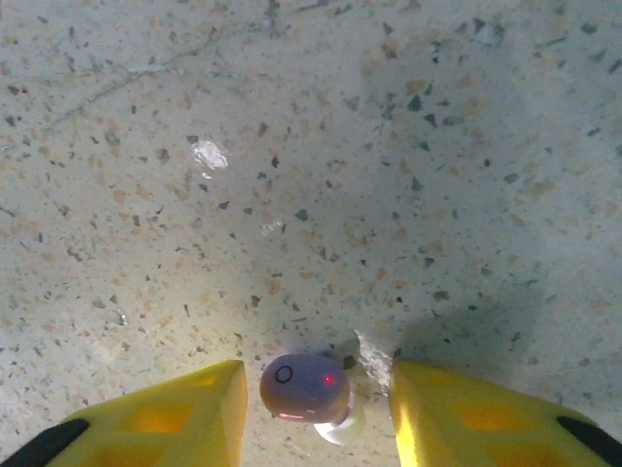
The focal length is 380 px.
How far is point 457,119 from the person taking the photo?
0.232ft

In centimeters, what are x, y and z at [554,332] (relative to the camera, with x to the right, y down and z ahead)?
(5.0, 2.0, 7.8)

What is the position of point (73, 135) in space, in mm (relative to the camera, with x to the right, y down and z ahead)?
(-60, -25, 94)

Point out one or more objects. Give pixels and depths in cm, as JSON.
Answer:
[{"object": "loose earbud", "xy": [303, 386], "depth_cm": 8.6}]

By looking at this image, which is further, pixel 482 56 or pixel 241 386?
pixel 241 386

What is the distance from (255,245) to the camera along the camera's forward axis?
90mm

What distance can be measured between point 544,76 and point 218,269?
0.260ft

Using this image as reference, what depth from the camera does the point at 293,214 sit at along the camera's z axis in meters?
0.085

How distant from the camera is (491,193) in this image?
7.3cm

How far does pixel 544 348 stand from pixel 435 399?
0.030m

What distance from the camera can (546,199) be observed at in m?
0.071

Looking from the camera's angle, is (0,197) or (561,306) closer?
(561,306)

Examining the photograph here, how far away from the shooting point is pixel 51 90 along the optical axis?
0.300ft

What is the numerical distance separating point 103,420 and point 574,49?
100mm

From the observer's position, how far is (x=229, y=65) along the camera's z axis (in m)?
0.078

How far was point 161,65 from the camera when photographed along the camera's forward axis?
8.2 cm

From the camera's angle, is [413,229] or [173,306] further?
[173,306]

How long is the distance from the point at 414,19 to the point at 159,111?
0.187 feet
